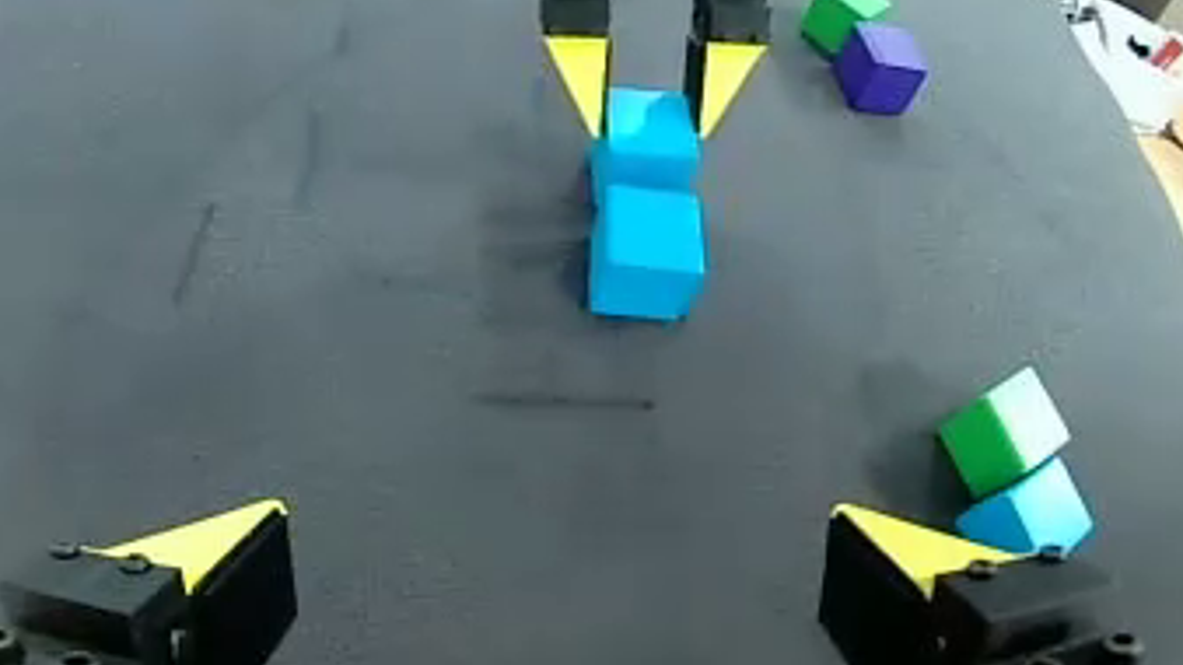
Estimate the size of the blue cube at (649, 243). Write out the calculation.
Physical size: about 4.0 cm
Edges: (644, 316), (653, 190)
Size in the image = sqrt((653 - 644)^2 + (316 - 190)^2) = 126 px
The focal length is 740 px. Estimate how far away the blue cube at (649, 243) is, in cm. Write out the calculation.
Distance from the camera = focal length * physical size / size in the image = 740 * 4.0 / 126 = 23.5 cm
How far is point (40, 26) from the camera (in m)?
0.282
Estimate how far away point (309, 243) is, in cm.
23.8
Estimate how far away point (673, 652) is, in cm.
18.0
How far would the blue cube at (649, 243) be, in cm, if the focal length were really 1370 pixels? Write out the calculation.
Distance from the camera = focal length * physical size / size in the image = 1370 * 4.0 / 126 = 43.5 cm
